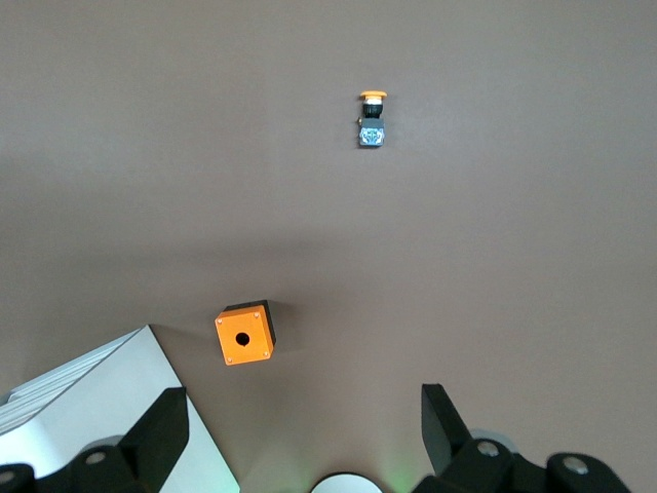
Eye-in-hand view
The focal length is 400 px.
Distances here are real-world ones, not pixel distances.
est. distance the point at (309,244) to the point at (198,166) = 8.4 inches
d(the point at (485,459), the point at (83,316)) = 29.1 inches
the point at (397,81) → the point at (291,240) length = 11.5 inches
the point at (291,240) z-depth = 25.2 inches
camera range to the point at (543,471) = 4.0 inches
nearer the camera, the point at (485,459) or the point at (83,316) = The point at (485,459)
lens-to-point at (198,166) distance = 24.5 inches
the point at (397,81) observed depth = 23.3 inches
